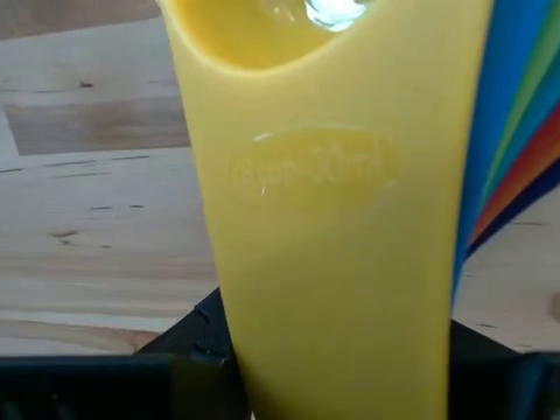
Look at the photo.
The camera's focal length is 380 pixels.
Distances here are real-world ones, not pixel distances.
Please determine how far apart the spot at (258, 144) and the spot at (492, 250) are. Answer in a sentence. The estimated distance from the spot at (492, 250) to the spot at (258, 144) is 118 mm.
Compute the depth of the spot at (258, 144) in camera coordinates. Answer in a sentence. The spot at (258, 144) lies at roughly 47 mm from the camera.
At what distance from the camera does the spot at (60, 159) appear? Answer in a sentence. From the viewpoint of this photo, the spot at (60, 159) is 153 mm away.
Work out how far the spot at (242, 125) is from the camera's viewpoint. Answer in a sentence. The spot at (242, 125) lies at roughly 47 mm from the camera.
